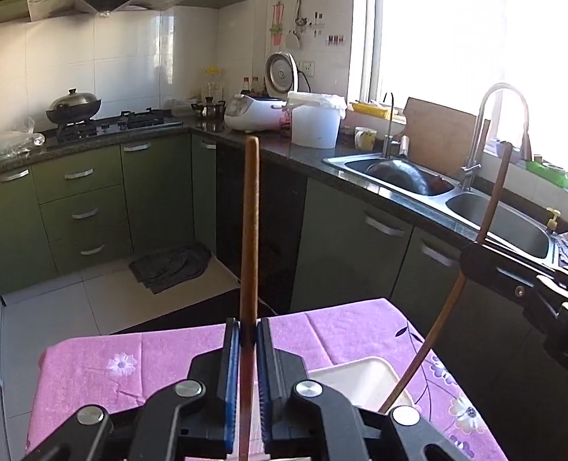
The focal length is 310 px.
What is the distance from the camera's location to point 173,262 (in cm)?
175.5

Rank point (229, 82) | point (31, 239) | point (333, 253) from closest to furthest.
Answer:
point (333, 253), point (31, 239), point (229, 82)

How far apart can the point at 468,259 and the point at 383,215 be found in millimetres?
704

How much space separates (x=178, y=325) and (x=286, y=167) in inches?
34.27

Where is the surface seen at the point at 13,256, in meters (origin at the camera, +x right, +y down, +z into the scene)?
(-1.364, 0.108, 1.144)

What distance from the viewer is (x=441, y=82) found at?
117.2cm

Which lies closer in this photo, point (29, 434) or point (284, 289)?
point (29, 434)

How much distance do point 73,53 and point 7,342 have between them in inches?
66.75

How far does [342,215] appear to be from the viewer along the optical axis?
936 mm

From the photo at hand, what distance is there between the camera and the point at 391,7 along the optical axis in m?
1.206

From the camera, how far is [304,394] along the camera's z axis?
0.074m

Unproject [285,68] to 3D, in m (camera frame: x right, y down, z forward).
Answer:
(0.028, -0.801, 1.399)

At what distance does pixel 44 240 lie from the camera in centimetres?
124.7

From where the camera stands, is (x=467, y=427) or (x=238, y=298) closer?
(x=467, y=427)

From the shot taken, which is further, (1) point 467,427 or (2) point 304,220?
(2) point 304,220

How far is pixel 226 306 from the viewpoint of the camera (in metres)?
1.493

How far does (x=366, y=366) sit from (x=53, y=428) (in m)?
0.362

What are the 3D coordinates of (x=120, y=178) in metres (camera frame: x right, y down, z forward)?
(-0.822, -0.279, 1.423)

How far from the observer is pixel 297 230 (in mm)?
1123

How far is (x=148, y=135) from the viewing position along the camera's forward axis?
142.8 cm

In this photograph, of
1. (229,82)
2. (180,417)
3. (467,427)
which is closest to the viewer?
(180,417)

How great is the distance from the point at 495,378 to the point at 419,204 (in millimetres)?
508

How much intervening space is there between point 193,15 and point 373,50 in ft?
4.221
